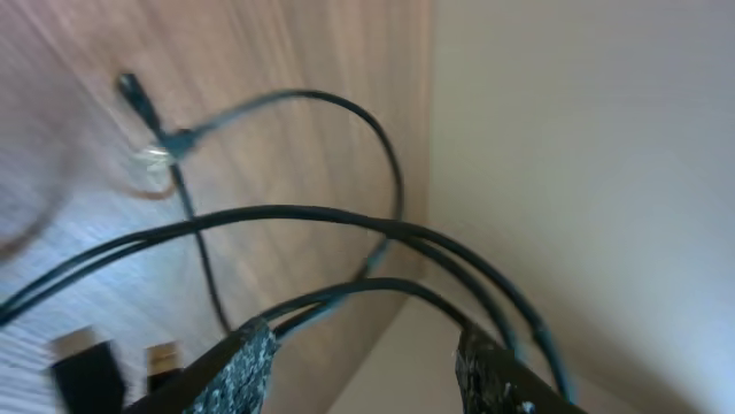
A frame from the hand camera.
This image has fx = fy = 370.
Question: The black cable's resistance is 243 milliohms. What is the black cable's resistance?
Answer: 243 milliohms

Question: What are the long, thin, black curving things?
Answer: They are black cables.

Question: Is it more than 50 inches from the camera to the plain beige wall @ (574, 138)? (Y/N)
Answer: N.

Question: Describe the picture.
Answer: Several dark cables loop over a brown wood-grain surface beside a pale wall, with dark gripper fingers at the bottom edge.

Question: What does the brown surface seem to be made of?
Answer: Wood or wood-look laminate

